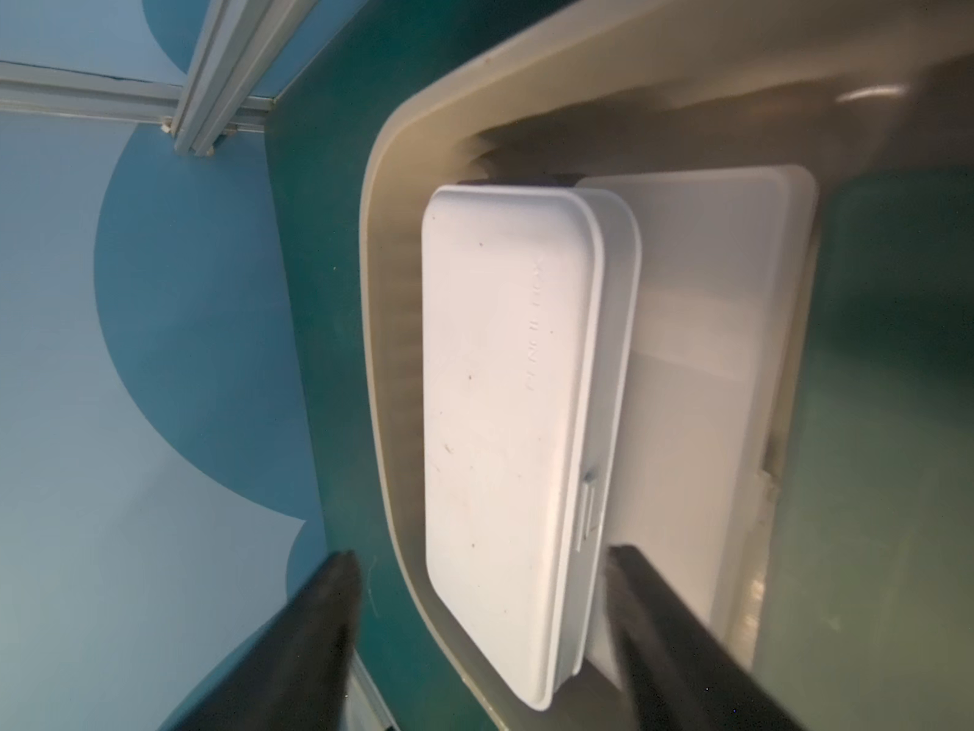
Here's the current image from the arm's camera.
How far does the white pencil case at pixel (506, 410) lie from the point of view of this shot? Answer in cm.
15.1

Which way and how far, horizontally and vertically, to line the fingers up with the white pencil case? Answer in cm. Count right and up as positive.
(0.9, 0.3)

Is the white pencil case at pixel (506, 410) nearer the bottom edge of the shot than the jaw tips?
no

